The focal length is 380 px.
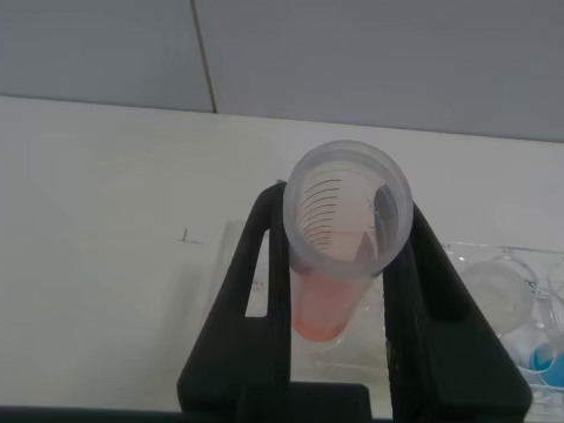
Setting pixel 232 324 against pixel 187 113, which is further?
pixel 187 113

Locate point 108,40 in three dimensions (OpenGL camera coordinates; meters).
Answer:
(-0.159, 0.158, -0.359)

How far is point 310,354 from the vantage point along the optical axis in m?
0.257

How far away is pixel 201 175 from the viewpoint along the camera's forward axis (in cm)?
35.6

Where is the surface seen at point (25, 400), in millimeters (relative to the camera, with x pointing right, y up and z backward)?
(-164, -121, -250)

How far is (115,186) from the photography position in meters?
0.351

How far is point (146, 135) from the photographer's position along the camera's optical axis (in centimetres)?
38.8

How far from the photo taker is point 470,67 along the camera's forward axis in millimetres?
326

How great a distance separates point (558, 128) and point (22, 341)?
0.495m

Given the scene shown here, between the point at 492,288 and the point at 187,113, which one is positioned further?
the point at 187,113

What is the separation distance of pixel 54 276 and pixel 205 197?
5.14 inches

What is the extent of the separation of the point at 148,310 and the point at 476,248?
261mm

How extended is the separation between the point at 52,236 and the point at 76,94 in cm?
17.3

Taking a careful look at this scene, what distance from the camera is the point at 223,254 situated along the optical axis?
0.307 metres

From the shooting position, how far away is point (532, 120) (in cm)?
36.0

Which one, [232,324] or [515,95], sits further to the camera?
[515,95]

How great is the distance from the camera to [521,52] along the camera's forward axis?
309 millimetres
